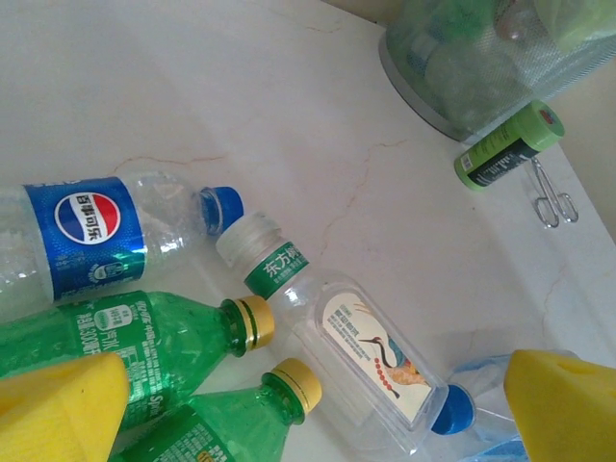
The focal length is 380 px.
Input: Now find how far the spot at (127,189) is from the spot at (586,269). Answer in cm. Tell me briefly.
Output: About 57 cm.
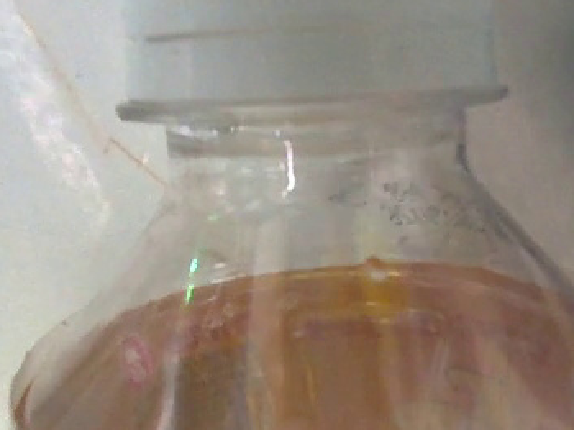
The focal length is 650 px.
Input: Now find how far the spot at (91,352) is from the spot at (402,63). Answer in cm. Tell me briefly.
Output: About 6 cm.
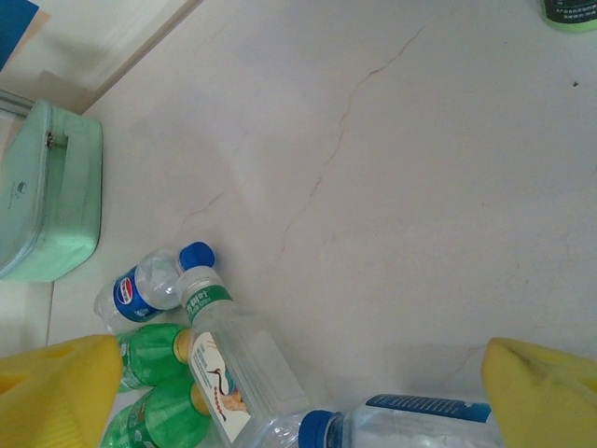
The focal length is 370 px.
Input: Now find how far the spot at (260,263) is from the spot at (163,33). Answer in cm. Tell me briefly.
Output: About 43 cm.
